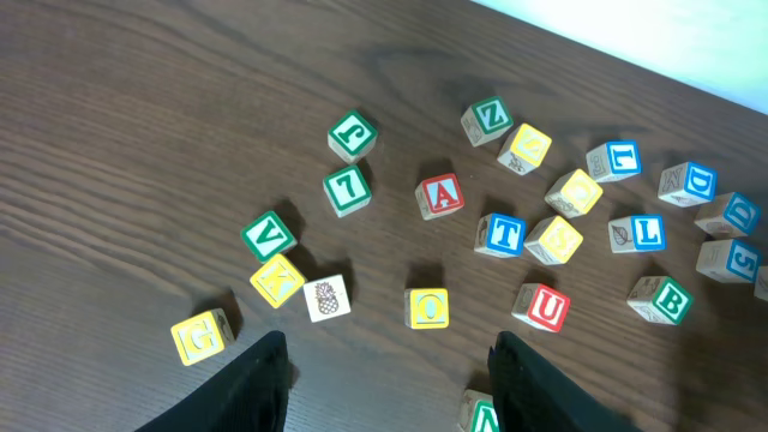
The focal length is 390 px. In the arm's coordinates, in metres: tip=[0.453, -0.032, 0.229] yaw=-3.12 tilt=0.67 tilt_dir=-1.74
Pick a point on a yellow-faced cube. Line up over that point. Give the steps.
Yellow-faced cube: at (279, 280)
Going straight down, the gripper lands at: (344, 313)
Error right in the image ≈ -0.049 m
Error up in the image ≈ 0.025 m
Image right, in the arm's axes = (cos(yaw), sin(yaw)) = (cos(-3.12), sin(-3.12)) = (-1.000, -0.022)
Image up, in the arm's axes = (-sin(yaw), cos(yaw)) = (0.022, -1.000)
Move = error right × image right + error up × image up = -0.049 × (-1.000, -0.022) + 0.025 × (0.022, -1.000) = (0.050, -0.024) m
Target = tip + move = (0.453, -0.032) + (0.050, -0.024) = (0.503, -0.056) m
Distance to move = √(0.050² + (-0.024)²) = 0.055 m
Lined up before the move (within 0.02 m)? 0.055 ≥ 0.02, so no
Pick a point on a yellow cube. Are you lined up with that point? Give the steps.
Yellow cube: at (425, 299)
Going straight down, the gripper lands at: (344, 313)
Error right in the image ≈ 0.061 m
Error up in the image ≈ 0.011 m
Image right, in the arm's axes = (cos(yaw), sin(yaw)) = (cos(-3.12), sin(-3.12)) = (-1.000, -0.022)
Image up, in the arm's axes = (-sin(yaw), cos(yaw)) = (0.022, -1.000)
Move = error right × image right + error up × image up = 0.061 × (-1.000, -0.022) + 0.011 × (0.022, -1.000) = (-0.061, -0.012) m
Target = tip + move = (0.453, -0.032) + (-0.061, -0.012) = (0.392, -0.044) m
Distance to move = √((-0.061)² + (-0.012)²) = 0.062 m
Lined up (within 0.02 m)? 0.062 ≥ 0.02, so no
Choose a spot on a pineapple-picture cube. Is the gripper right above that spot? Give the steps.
Pineapple-picture cube: at (324, 292)
Going straight down, the gripper lands at: (344, 313)
Error right in the image ≈ -0.016 m
Error up in the image ≈ 0.016 m
Image right, in the arm's axes = (cos(yaw), sin(yaw)) = (cos(-3.12), sin(-3.12)) = (-1.000, -0.022)
Image up, in the arm's axes = (-sin(yaw), cos(yaw)) = (0.022, -1.000)
Move = error right × image right + error up × image up = -0.016 × (-1.000, -0.022) + 0.016 × (0.022, -1.000) = (0.016, -0.016) m
Target = tip + move = (0.453, -0.032) + (0.016, -0.016) = (0.469, -0.048) m
Distance to move = √(0.016² + (-0.016)²) = 0.023 m
Lined up (within 0.02 m)? 0.023 ≥ 0.02, so no
